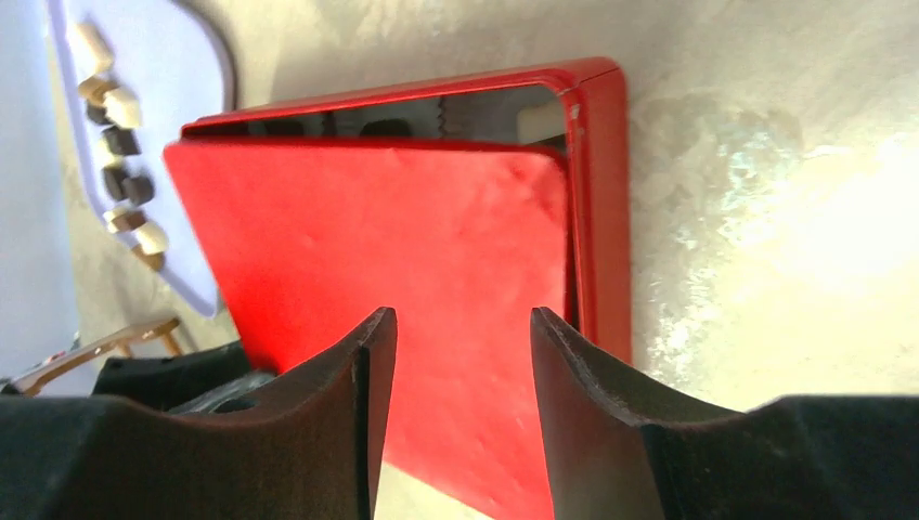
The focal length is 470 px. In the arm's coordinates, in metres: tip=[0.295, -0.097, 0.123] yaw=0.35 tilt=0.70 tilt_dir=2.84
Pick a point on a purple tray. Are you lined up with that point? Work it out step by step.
Purple tray: pixel (173, 67)
Going straight down, the gripper lands at: (530, 259)
Error right in the picture ≈ -0.329 m
Error up in the picture ≈ 0.049 m
Picture right, in the arm's axes = (cos(yaw), sin(yaw)) = (cos(0.35), sin(0.35)) = (0.939, 0.343)
Picture up, in the arm's axes = (-sin(yaw), cos(yaw)) = (-0.343, 0.939)
Move = error right × picture right + error up × picture up = -0.329 × (0.939, 0.343) + 0.049 × (-0.343, 0.939) = (-0.326, -0.067) m
Target = tip + move = (0.295, -0.097) + (-0.326, -0.067) = (-0.031, -0.164) m
Length of the move = √((-0.326)² + (-0.067)²) = 0.333 m
Lined up (within 0.02 m)? 0.333 ≥ 0.02, so no
